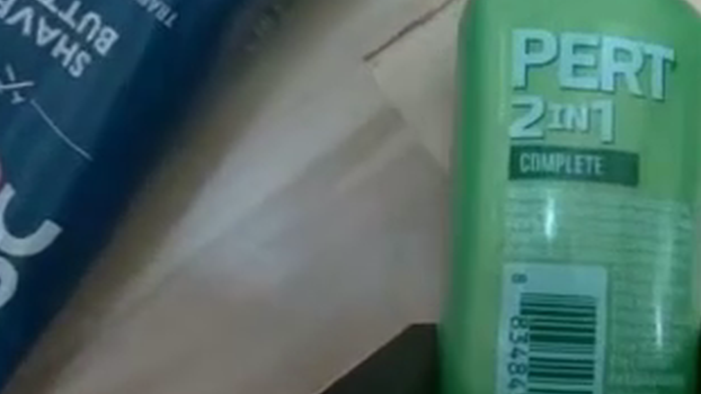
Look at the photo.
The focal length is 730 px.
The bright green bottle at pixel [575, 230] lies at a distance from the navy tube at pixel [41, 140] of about 0.063 m.
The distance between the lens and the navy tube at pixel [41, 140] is 0.094 m.
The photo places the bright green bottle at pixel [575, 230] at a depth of 0.078 m.
